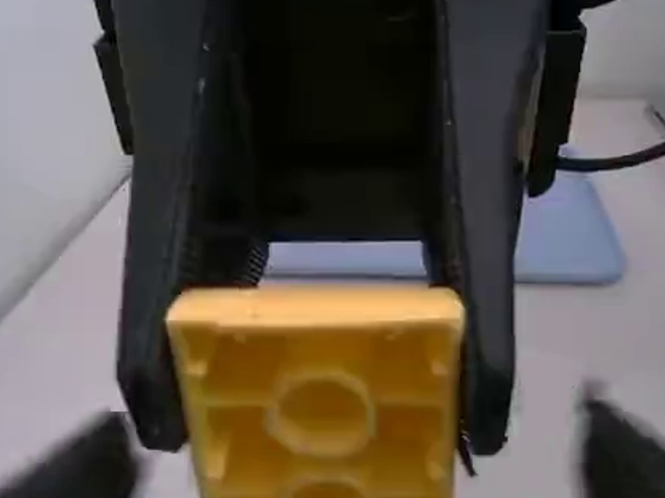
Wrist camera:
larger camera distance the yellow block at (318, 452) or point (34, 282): Point (34, 282).
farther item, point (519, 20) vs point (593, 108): Point (593, 108).
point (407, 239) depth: 147 mm.
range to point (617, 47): 856 mm.
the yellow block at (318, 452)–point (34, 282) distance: 633 mm.
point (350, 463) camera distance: 74 mm.
